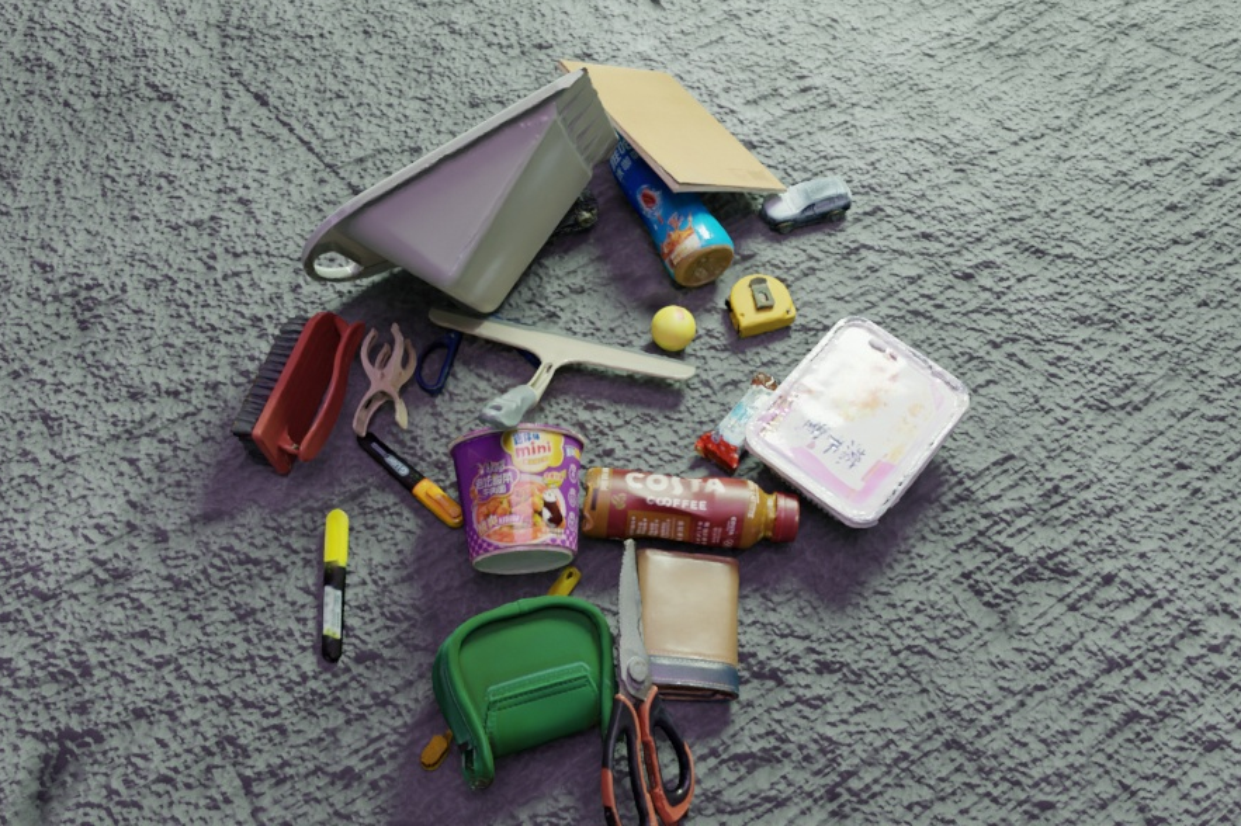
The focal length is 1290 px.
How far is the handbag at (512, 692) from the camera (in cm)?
95.3
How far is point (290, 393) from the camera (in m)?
1.06
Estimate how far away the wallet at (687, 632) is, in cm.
101.7
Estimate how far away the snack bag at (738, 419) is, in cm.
112.3
